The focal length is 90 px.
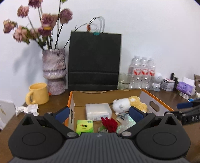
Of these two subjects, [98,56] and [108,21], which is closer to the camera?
[98,56]

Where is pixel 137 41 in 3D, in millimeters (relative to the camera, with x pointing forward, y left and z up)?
(545, -252, 282)

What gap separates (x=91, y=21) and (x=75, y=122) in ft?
1.750

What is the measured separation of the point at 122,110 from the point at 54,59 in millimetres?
377

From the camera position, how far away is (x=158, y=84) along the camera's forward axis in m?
0.612

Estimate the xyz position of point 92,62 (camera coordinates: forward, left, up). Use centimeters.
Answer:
(44.0, 3.5, 10.3)

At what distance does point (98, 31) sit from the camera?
495 mm

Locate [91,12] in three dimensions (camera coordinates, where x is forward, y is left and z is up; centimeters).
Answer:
(44.5, 5.2, 43.8)

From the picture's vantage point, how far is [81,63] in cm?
43.3

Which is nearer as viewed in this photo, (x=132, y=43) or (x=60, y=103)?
(x=60, y=103)

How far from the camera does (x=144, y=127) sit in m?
0.067

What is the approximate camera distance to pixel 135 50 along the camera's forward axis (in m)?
0.563

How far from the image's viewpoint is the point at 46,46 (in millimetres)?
391

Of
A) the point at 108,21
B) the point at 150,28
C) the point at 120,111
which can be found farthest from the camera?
the point at 150,28

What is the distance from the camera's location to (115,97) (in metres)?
0.403

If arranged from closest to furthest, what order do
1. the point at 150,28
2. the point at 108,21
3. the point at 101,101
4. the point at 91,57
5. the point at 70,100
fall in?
1. the point at 70,100
2. the point at 101,101
3. the point at 91,57
4. the point at 108,21
5. the point at 150,28

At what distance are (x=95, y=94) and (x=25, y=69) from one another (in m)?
0.538

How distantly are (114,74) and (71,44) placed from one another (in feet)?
0.839

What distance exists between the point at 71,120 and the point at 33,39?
39.7 cm

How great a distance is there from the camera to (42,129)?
0.188 feet

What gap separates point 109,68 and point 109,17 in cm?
33.9

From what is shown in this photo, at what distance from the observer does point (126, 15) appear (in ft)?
1.562

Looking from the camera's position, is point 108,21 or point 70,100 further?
point 108,21
